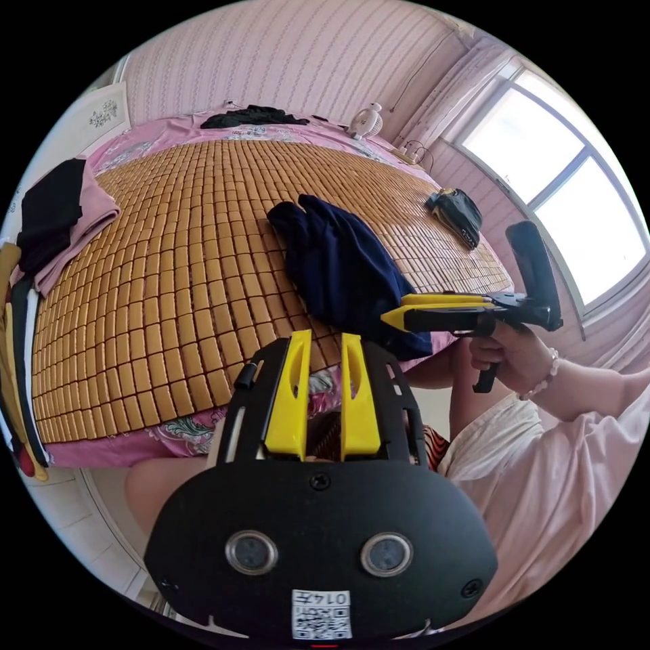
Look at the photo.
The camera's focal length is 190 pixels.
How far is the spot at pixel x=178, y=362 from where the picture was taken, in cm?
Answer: 19.5 centimeters
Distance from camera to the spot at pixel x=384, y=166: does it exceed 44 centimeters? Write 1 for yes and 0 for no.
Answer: 1
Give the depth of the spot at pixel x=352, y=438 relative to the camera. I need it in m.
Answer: 0.063 meters
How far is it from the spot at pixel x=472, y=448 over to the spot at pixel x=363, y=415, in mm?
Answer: 349 millimeters
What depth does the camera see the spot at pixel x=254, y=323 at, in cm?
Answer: 24.6 centimeters
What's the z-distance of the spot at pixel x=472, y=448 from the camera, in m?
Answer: 0.242 meters
